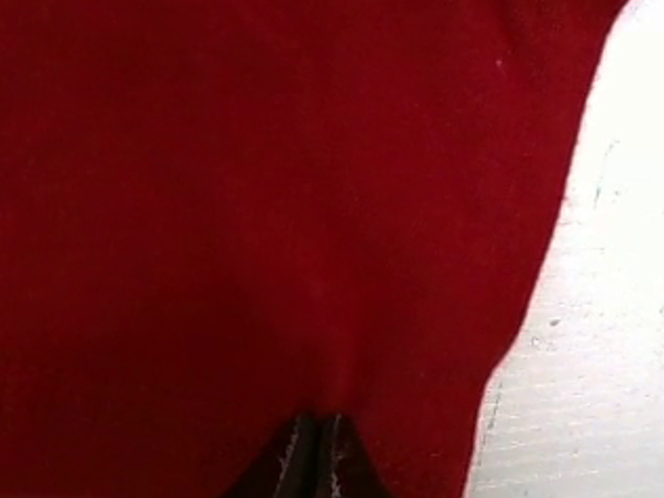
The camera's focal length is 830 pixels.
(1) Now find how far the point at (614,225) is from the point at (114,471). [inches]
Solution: Somewhere around 4 inches.
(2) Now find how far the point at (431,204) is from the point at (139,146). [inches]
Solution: Somewhere around 2 inches.
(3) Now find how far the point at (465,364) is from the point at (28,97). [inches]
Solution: Somewhere around 3 inches.
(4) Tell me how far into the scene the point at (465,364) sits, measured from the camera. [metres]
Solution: I'd say 0.15 metres.
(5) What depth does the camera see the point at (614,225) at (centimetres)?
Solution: I'd say 14 centimetres.
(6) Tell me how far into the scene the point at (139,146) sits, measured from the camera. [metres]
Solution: That's 0.13 metres.
